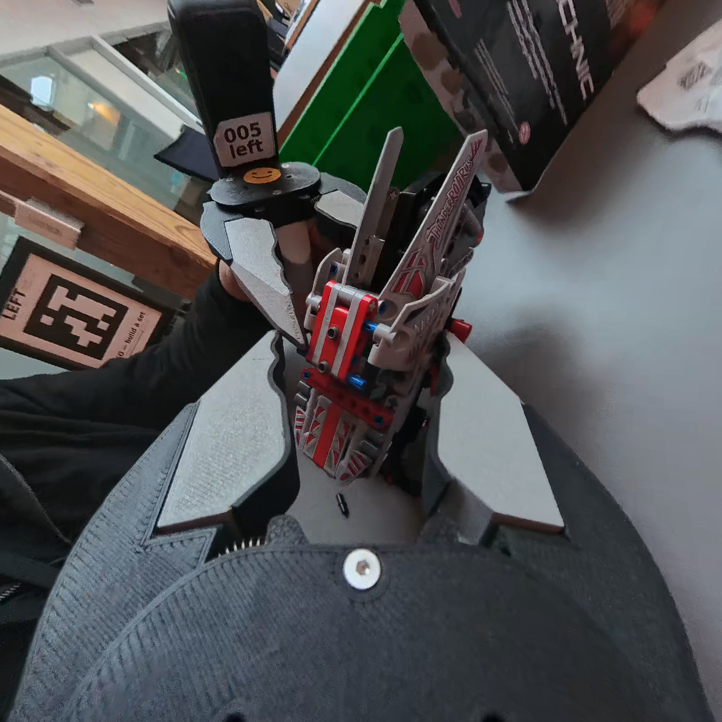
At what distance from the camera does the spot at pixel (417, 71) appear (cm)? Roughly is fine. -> approximately 27 cm
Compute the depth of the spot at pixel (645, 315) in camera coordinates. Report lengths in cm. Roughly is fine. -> approximately 15 cm
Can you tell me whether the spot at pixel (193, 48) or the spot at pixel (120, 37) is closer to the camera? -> the spot at pixel (193, 48)
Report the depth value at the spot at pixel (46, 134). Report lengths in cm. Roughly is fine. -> approximately 79 cm
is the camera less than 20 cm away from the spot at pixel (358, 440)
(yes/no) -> yes
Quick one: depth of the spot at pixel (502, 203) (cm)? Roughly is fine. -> approximately 24 cm
